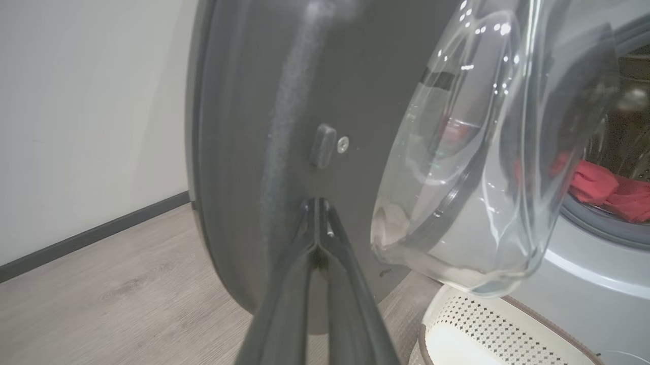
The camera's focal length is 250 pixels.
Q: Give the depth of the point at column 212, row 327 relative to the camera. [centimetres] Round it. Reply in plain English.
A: 56 centimeters or so.
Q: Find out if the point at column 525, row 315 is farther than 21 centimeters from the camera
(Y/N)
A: Y
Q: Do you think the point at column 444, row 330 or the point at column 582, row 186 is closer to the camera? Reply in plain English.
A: Should be the point at column 582, row 186.
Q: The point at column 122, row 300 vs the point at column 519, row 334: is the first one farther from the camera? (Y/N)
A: Y
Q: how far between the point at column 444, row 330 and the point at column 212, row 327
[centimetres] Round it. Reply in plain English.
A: That's roughly 54 centimeters.
